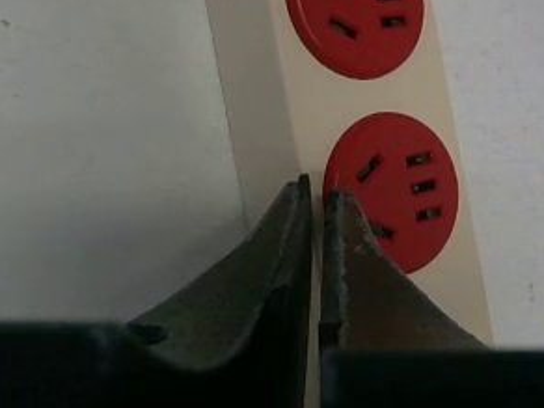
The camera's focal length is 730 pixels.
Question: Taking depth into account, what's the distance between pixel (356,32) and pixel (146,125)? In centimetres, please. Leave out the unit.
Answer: 5.2

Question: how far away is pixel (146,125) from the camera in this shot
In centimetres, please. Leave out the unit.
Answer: 16.9

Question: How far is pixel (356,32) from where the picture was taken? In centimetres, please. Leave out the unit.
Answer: 15.6

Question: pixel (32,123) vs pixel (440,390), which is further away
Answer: pixel (32,123)

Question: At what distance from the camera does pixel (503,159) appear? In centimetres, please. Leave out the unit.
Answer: 22.3

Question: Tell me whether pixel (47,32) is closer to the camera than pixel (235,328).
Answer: No.

